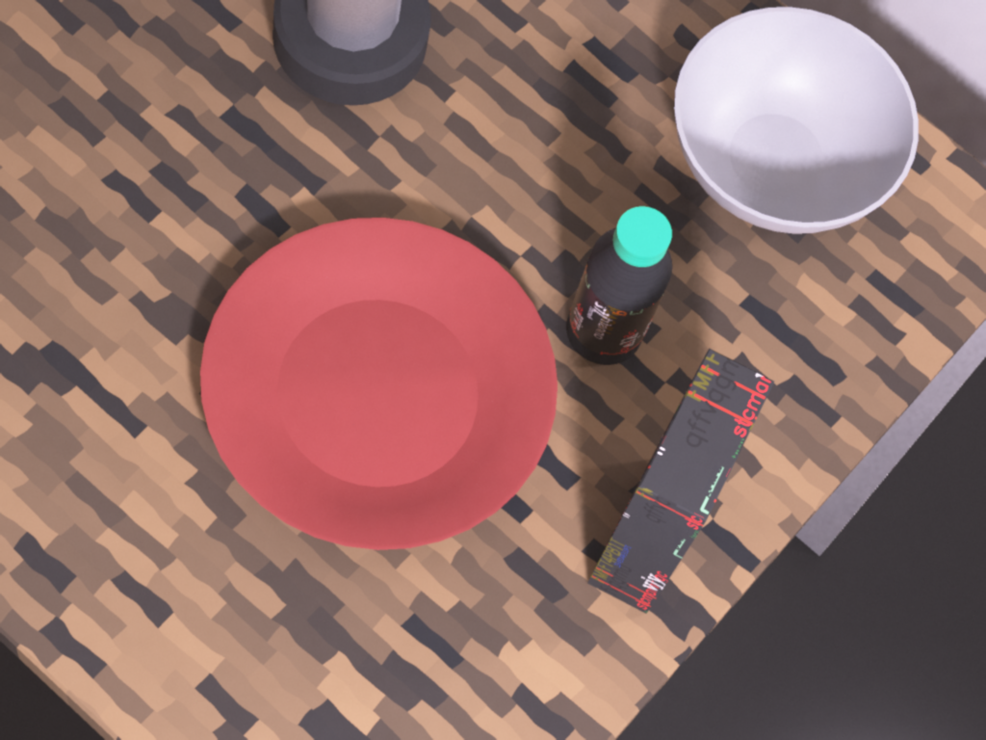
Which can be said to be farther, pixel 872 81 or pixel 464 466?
pixel 872 81

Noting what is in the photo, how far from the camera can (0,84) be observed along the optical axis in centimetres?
134.8

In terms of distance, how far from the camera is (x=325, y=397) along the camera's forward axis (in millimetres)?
1292

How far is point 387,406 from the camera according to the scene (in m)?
1.294

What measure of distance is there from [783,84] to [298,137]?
30.4 cm

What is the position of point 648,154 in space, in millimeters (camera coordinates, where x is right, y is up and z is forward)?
(96, 133, 1381)

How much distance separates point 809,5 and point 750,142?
0.262 m

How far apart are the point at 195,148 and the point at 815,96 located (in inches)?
15.12

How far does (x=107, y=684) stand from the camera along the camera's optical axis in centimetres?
121.9

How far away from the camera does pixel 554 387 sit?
1.289m

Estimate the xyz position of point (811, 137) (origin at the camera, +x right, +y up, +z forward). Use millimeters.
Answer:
(198, 145, 1394)

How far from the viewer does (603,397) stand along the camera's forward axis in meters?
1.316

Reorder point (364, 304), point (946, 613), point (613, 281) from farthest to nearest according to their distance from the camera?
point (946, 613) > point (364, 304) > point (613, 281)

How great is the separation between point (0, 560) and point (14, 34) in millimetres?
333

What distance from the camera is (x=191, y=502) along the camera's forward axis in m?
1.263

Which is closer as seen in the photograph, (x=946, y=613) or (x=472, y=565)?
(x=472, y=565)

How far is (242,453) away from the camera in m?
1.258
